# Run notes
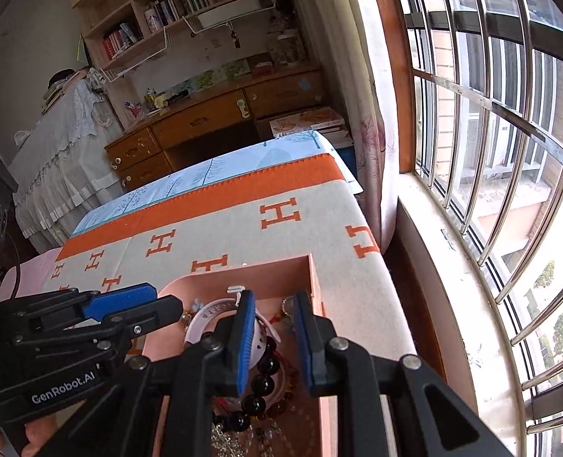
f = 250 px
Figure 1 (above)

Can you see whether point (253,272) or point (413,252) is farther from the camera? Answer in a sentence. I'd go with point (413,252).
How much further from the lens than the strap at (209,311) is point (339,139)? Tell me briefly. Around 58.9 centimetres deeper.
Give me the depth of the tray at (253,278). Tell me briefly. Roughly 18.3 centimetres from the viewpoint.
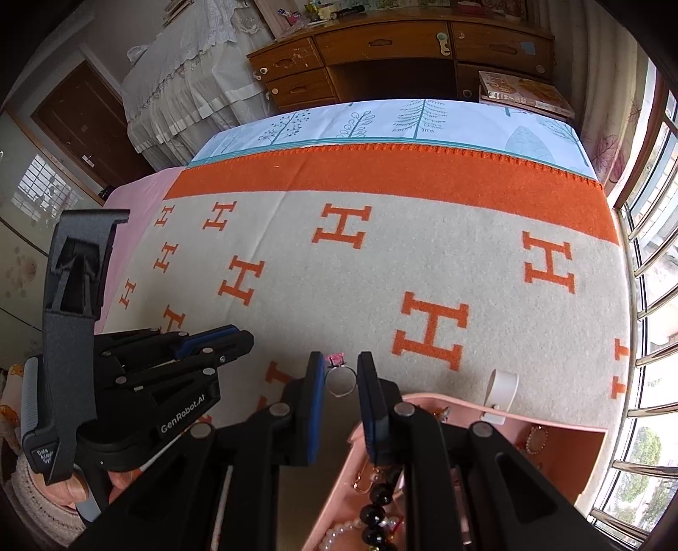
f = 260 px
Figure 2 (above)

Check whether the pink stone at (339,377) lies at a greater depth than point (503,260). no
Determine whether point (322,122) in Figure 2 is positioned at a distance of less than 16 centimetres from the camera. no
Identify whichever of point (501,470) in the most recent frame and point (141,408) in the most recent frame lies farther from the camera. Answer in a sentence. Point (141,408) in the most recent frame is more distant.
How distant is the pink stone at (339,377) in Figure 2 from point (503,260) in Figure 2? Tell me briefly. Best guess: 14.2 centimetres.
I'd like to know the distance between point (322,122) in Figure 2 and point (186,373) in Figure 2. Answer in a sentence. The distance is about 35.3 centimetres.
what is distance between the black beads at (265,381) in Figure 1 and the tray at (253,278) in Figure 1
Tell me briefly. Looks like 7.9 centimetres.
